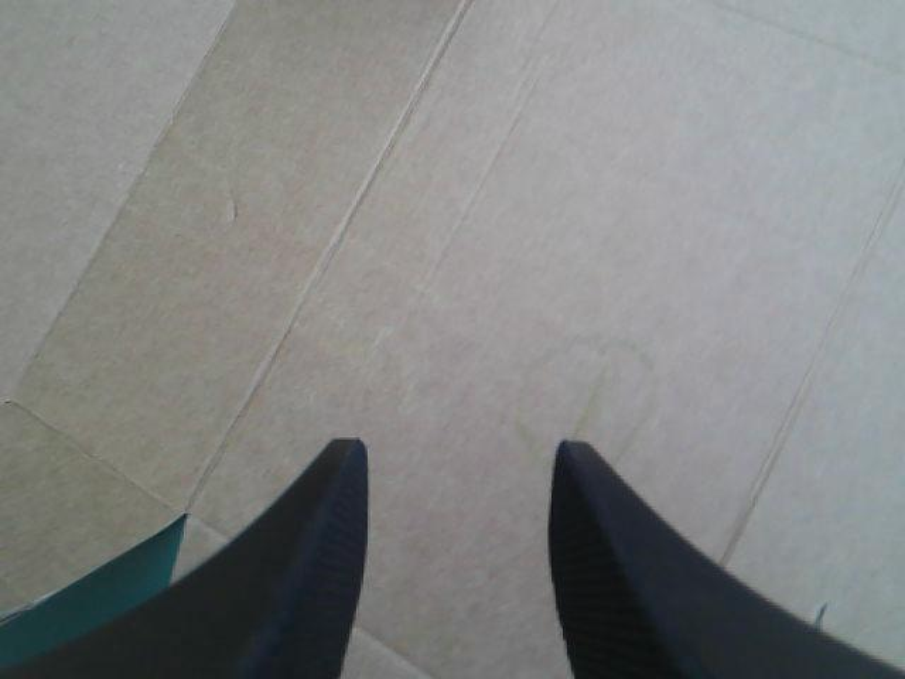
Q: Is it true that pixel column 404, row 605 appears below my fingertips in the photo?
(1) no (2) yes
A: 2
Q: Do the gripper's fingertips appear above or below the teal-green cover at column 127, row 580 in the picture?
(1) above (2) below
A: 1
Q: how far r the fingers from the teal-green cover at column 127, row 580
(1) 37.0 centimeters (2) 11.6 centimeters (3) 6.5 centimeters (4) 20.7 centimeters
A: 4
